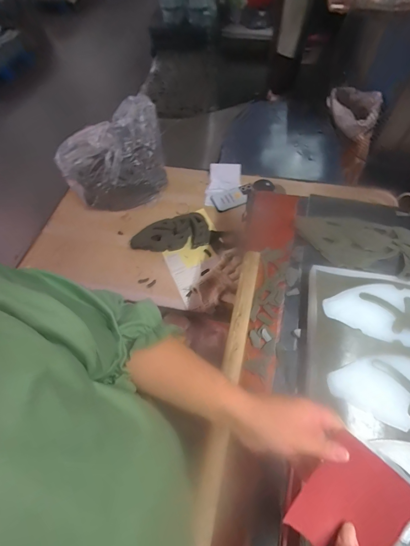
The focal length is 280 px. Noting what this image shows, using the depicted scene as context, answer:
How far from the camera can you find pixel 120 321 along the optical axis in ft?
1.13

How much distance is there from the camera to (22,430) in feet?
0.56

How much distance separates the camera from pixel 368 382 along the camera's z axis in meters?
0.43

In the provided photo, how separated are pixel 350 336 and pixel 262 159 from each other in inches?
51.24

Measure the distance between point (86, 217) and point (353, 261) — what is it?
2.816 feet

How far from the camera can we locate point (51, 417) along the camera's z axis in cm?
19.2

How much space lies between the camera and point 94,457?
20.7 cm

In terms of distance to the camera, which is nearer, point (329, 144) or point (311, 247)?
point (311, 247)

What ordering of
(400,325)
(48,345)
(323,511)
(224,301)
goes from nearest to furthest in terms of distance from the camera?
(48,345) → (323,511) → (400,325) → (224,301)

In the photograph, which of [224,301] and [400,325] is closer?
[400,325]

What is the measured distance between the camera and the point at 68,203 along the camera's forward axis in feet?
3.38

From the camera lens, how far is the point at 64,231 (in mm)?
1010

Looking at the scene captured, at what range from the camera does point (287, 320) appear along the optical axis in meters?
0.52

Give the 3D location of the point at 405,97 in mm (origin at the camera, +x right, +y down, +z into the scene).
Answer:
(1110, -976, 1573)

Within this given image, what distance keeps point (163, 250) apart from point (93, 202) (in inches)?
12.63

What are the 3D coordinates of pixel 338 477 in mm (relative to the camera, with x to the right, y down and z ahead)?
(135, 208, 288)

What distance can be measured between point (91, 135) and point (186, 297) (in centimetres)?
63.8

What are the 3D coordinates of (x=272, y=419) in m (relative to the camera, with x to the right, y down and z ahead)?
(0.074, 0.160, 0.311)

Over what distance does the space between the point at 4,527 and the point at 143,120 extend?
100.5cm

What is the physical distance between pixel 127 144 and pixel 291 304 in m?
0.78

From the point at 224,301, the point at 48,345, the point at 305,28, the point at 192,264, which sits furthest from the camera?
the point at 305,28

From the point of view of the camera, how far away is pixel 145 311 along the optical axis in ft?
1.18

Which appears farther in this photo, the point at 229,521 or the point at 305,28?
the point at 305,28
